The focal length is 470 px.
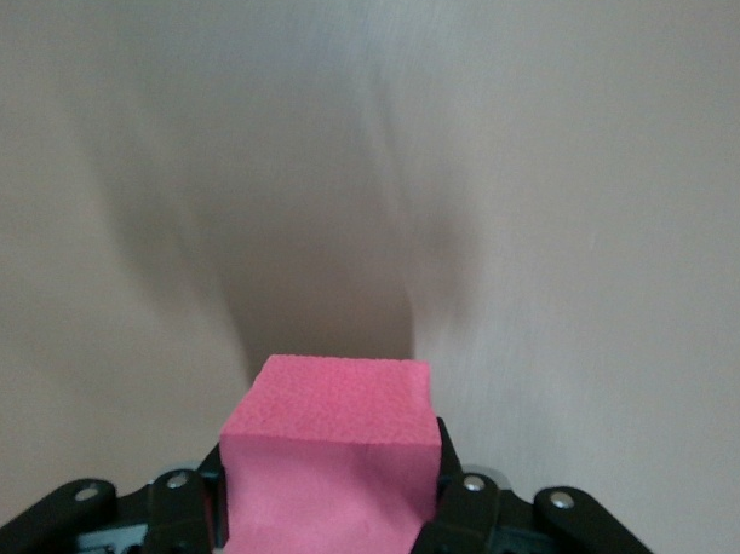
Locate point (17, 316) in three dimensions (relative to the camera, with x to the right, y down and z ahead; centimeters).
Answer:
(-15.3, 1.7, 20.2)

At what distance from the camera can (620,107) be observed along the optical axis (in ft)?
0.563

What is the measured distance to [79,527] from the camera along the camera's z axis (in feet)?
0.317

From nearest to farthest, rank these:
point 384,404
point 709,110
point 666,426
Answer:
point 384,404 < point 709,110 < point 666,426

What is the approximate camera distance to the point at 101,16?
0.176 meters

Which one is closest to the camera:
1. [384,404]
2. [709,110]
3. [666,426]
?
[384,404]

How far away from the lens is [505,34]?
6.65 inches

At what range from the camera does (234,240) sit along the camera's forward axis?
19.0 cm

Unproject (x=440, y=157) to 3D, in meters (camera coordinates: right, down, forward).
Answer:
(0.027, -0.045, 0.179)

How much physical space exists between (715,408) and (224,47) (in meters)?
0.243

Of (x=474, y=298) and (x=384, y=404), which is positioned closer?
(x=384, y=404)

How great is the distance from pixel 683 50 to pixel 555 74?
0.148 ft

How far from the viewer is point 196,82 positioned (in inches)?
7.03

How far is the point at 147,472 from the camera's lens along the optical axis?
8.42 inches

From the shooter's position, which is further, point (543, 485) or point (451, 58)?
point (543, 485)

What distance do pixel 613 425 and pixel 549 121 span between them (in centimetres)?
12.8

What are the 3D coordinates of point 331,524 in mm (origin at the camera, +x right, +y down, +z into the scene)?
(-10, 63, 118)

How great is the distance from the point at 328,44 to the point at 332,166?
44 millimetres

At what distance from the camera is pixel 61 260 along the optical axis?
0.196m

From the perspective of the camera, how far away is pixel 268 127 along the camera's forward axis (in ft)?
0.592

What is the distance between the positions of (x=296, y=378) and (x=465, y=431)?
0.298 ft

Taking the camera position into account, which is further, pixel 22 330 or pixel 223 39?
pixel 22 330

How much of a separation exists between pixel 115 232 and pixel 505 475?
0.195m
